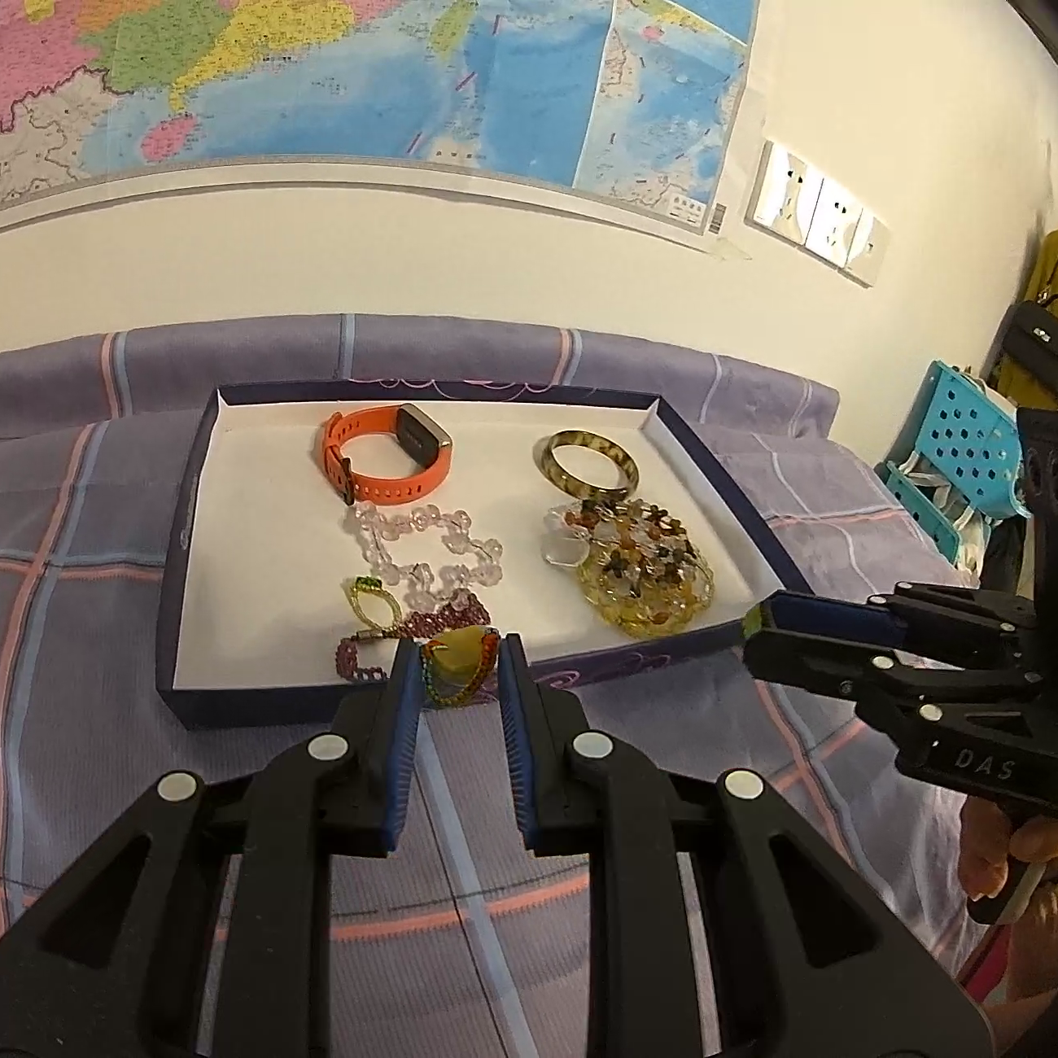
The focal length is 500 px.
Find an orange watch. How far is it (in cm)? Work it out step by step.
Pixel: (421, 439)
Edge pixels: (320, 463), (450, 448)
Span in pixels = √((450 − 320)² + (463 − 448)²) = 131 px
True span ≈ 6.6 cm
Distance from the camera = focal length × true span ÷ span in pixels = 500 × 6.6 ÷ 131 = 25.2 cm
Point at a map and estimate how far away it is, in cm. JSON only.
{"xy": [531, 101], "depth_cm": 24.0}
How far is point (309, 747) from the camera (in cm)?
7.8
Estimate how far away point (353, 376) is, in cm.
33.0
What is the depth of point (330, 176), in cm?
25.3
